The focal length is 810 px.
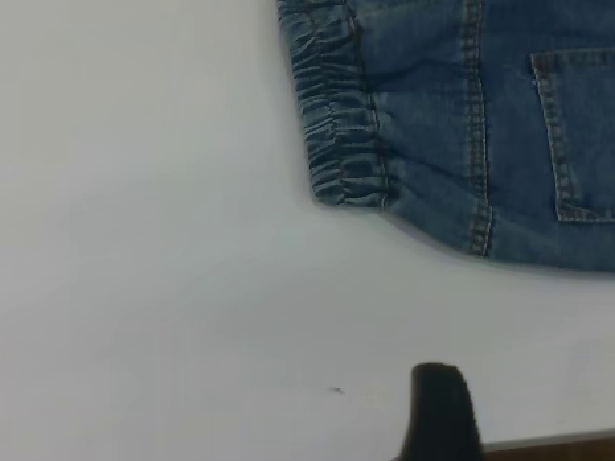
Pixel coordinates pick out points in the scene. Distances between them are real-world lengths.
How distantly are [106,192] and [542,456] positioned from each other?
298 mm

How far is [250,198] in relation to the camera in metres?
0.501

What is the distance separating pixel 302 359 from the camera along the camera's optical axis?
44.2 cm

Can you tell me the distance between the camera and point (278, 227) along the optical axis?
0.489 m

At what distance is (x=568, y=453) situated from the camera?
414mm

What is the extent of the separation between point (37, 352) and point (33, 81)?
7.82 inches

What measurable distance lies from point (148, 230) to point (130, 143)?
0.069 metres

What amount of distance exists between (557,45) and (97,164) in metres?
0.300

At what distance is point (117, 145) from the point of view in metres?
0.528

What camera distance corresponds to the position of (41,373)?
1.471 feet

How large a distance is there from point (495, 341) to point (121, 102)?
289 mm

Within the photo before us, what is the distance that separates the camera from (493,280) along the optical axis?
461 mm

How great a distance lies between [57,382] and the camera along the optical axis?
0.445 m

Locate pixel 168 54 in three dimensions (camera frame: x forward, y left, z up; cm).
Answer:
(56.3, 9.5, 12.1)

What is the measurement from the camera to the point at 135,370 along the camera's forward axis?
0.446 metres

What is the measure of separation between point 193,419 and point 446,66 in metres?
0.259

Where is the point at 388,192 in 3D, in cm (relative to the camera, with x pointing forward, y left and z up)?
(47.8, -4.8, 2.3)

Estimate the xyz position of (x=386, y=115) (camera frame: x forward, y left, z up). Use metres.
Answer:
(0.490, -0.048, 0.070)
